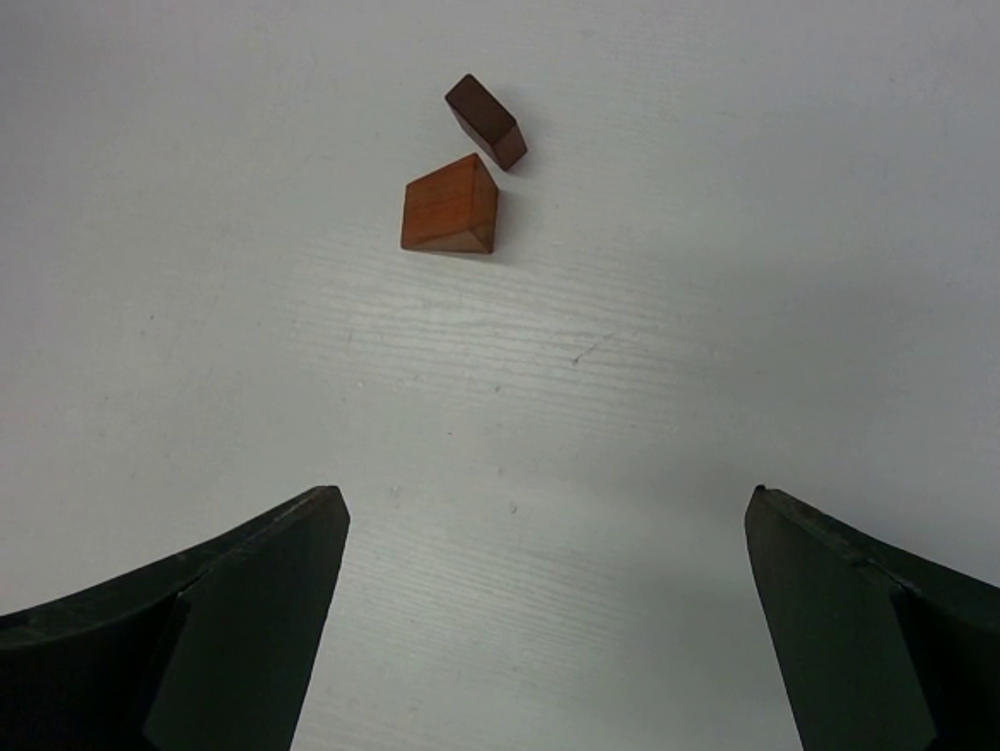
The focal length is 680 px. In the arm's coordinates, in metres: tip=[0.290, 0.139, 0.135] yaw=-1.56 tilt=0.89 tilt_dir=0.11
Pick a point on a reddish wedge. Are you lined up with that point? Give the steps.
Reddish wedge: at (452, 206)
Spot straight below the gripper: (586, 468)
Offset right in the picture ≈ -0.049 m
Offset up in the picture ≈ 0.103 m
Picture right, in the arm's axes = (cos(yaw), sin(yaw)) = (cos(-1.56), sin(-1.56)) = (0.011, -1.000)
Picture up, in the arm's axes = (-sin(yaw), cos(yaw)) = (1.000, 0.011)
Move = offset right * picture right + offset up * picture up = -0.049 * (0.011, -1.000) + 0.103 * (1.000, 0.011) = (0.102, 0.050) m
New position = tip + move = (0.290, 0.139) + (0.102, 0.050) = (0.392, 0.189) m
Length of the move = sqrt(0.102^2 + 0.050^2) = 0.114 m
Lined up (within 0.02 m)? 0.114 >= 0.02, so no
